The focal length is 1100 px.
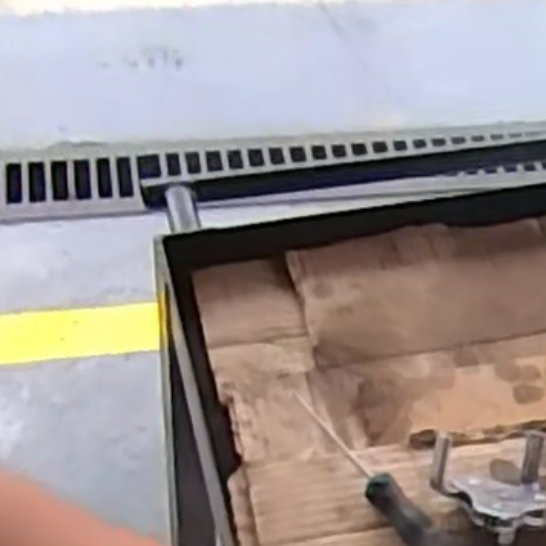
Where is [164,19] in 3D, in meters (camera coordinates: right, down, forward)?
(-0.251, -0.593, 2.635)

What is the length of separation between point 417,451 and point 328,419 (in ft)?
0.219

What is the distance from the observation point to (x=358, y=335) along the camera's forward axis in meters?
0.840

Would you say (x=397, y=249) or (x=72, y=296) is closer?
(x=397, y=249)

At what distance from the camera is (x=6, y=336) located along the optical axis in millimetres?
1978

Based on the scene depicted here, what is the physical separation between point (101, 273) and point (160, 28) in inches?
33.23

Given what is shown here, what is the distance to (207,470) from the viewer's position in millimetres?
758

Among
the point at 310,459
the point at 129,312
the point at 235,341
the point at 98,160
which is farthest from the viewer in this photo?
the point at 98,160

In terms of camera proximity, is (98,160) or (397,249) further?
(98,160)

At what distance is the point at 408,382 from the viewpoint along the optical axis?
80.6 centimetres

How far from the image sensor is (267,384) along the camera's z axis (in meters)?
0.809

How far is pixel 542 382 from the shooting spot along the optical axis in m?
0.815

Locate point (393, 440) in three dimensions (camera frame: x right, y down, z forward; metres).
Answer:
(0.085, 0.119, 0.772)

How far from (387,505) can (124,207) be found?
1512 millimetres

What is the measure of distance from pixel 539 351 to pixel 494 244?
0.393 feet

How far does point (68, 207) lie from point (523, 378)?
1.483 m

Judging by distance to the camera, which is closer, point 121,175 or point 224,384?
point 224,384

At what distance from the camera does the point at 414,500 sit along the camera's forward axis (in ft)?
2.389

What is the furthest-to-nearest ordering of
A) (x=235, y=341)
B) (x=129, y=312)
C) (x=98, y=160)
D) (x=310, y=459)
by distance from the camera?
1. (x=98, y=160)
2. (x=129, y=312)
3. (x=235, y=341)
4. (x=310, y=459)

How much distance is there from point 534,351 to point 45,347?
127.4 cm

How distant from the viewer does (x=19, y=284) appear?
6.804ft

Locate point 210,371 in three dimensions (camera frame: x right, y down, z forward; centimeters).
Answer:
(-4.5, 7.3, 81.5)

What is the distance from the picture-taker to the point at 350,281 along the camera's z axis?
0.872 metres
